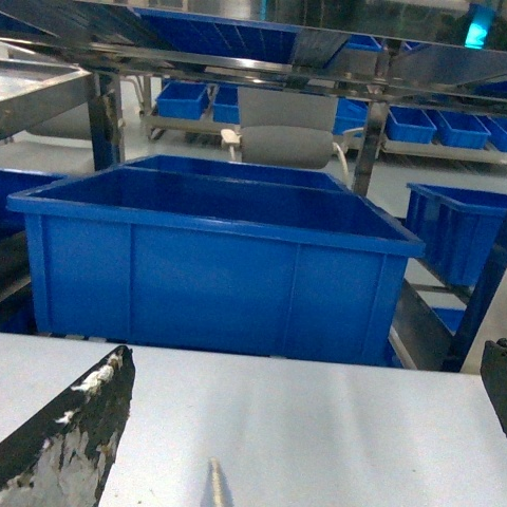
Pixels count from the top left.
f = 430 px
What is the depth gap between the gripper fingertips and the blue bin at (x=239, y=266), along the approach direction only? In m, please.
~0.337 m
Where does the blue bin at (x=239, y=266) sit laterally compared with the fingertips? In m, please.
0.049 m left
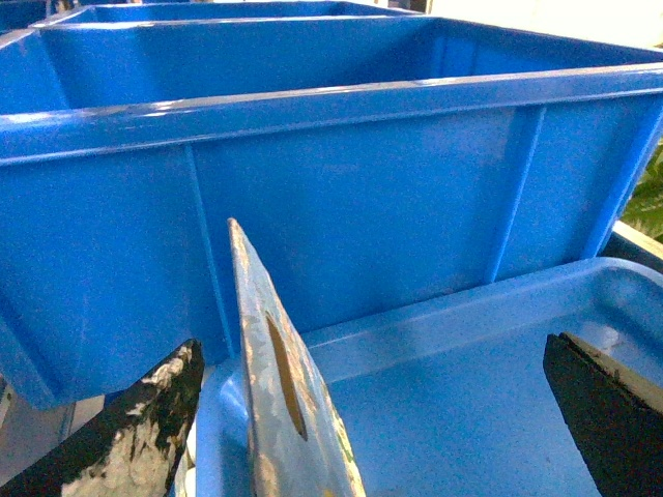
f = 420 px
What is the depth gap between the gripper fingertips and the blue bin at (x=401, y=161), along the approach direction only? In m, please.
~0.146 m
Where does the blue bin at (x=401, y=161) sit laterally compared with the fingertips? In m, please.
0.024 m right
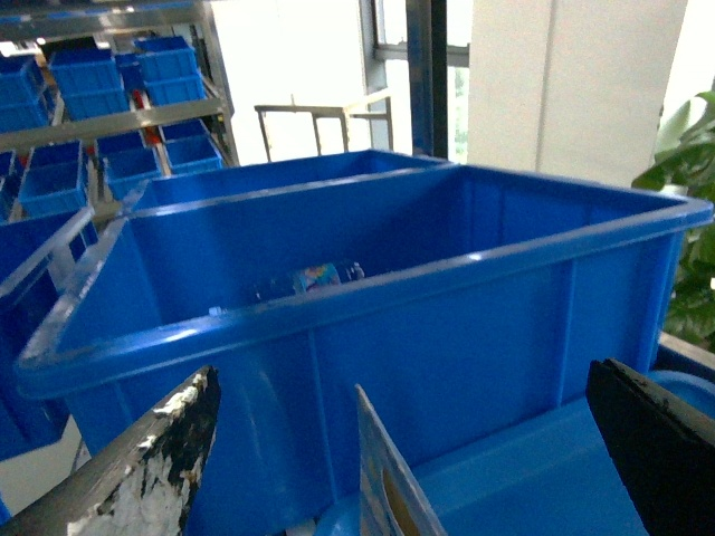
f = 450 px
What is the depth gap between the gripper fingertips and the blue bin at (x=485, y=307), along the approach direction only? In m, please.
~0.175 m
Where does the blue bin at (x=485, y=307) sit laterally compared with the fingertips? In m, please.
0.071 m right
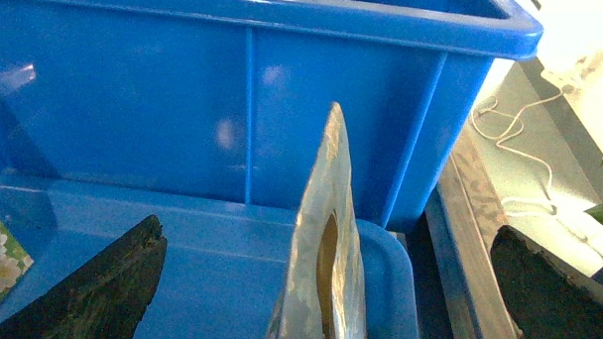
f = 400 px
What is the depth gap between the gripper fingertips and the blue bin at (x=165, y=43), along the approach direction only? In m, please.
~0.122 m
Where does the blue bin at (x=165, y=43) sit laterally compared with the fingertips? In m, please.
0.077 m left
